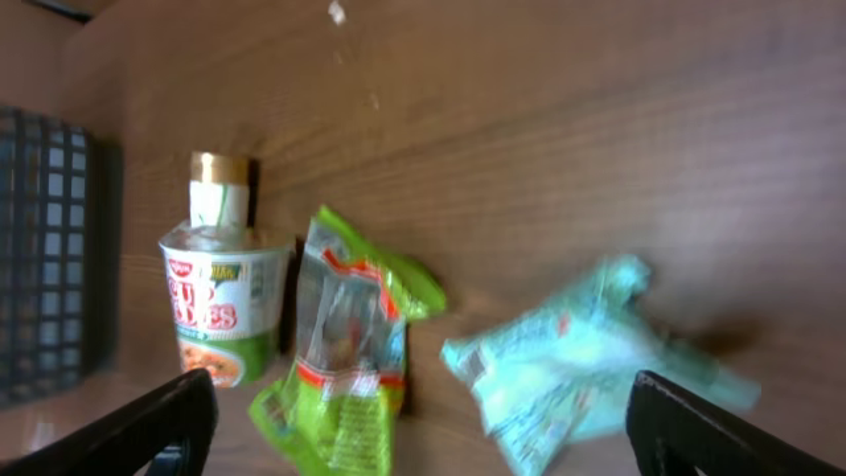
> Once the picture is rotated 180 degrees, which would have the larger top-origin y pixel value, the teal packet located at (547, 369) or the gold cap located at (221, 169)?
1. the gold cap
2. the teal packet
1.
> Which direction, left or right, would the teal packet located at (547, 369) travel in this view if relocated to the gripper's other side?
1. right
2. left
2.
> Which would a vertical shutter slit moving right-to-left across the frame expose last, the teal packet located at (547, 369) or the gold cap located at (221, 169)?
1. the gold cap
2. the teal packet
1.
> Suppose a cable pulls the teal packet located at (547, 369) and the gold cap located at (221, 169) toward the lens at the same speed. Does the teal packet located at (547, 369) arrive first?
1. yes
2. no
1.
